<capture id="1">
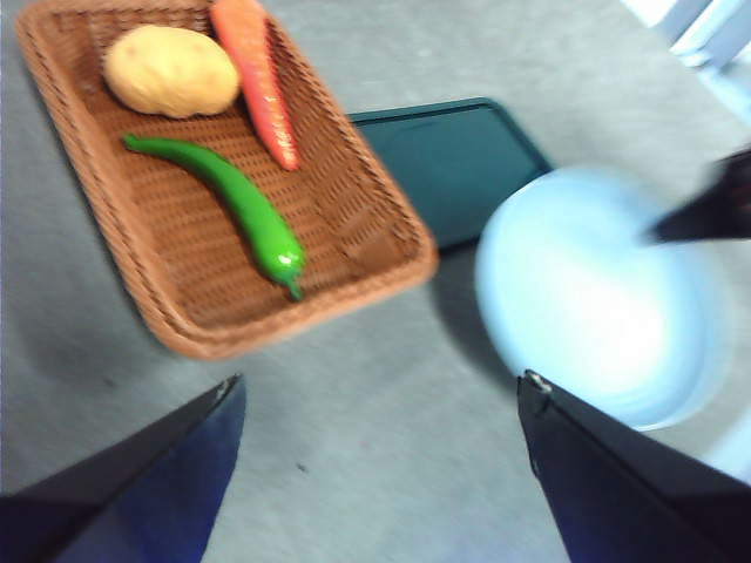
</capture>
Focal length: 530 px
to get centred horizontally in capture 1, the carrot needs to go right.
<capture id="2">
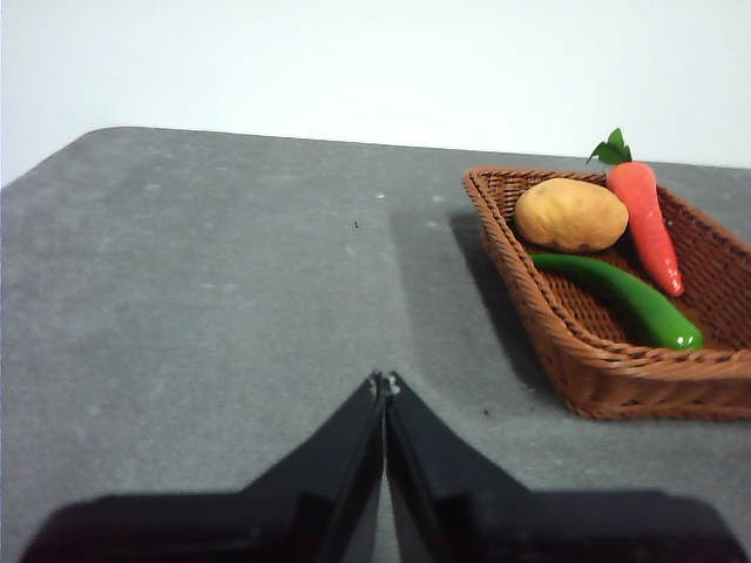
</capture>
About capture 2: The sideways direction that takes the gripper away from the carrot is left.
